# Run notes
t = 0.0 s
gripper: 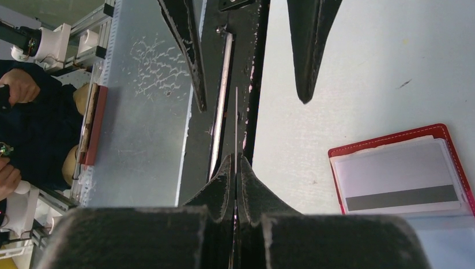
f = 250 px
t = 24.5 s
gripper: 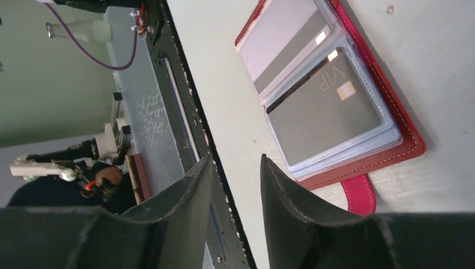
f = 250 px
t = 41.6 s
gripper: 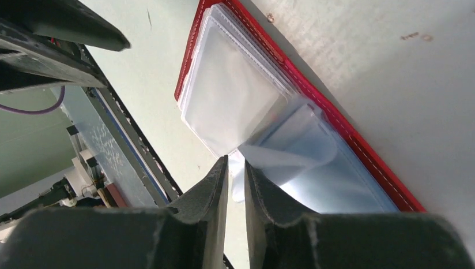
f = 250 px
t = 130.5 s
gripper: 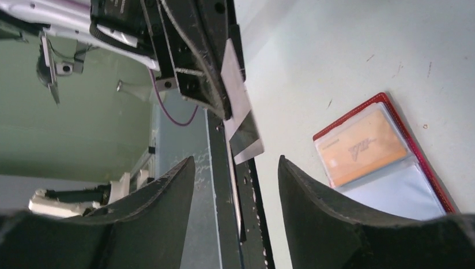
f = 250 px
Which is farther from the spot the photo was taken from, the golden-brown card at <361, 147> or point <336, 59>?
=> point <336, 59>
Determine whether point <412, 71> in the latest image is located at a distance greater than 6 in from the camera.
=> yes
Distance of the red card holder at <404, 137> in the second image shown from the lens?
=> 5.3 in
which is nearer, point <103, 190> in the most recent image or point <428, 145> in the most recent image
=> point <428, 145> in the most recent image
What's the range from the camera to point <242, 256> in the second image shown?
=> 12.9 in
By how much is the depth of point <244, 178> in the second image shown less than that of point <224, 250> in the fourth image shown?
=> 6.4 in
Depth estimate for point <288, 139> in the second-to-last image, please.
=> 4.9 in
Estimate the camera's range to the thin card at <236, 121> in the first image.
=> 14.1 in
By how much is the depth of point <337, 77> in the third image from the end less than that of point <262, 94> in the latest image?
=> 11.9 in
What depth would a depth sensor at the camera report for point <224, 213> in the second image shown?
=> 13.7 in
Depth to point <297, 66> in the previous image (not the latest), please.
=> 4.4 in
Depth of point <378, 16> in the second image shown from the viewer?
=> 5.5 in
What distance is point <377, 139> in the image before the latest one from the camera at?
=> 4.0 in
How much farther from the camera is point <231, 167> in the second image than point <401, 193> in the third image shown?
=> 8.3 in
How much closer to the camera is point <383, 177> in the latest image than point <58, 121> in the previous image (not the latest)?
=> 49.4 in
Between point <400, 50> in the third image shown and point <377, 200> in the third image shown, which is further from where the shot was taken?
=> point <377, 200> in the third image shown
